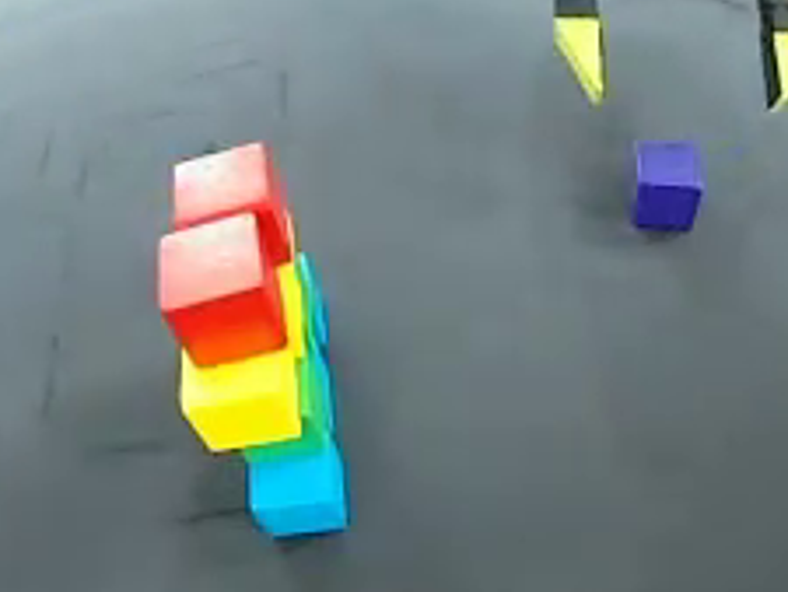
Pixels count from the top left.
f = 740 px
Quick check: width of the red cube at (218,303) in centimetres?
3.2 cm
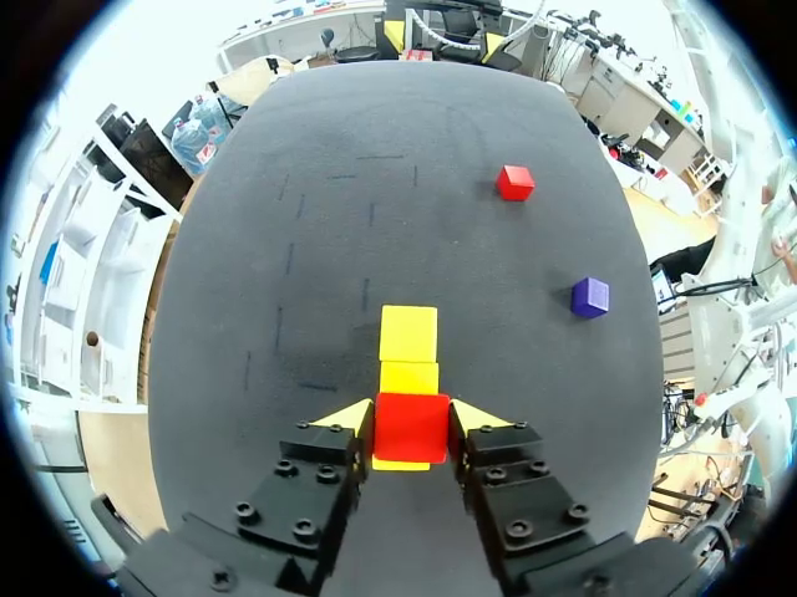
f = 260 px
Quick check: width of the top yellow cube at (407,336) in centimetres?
3.0 cm
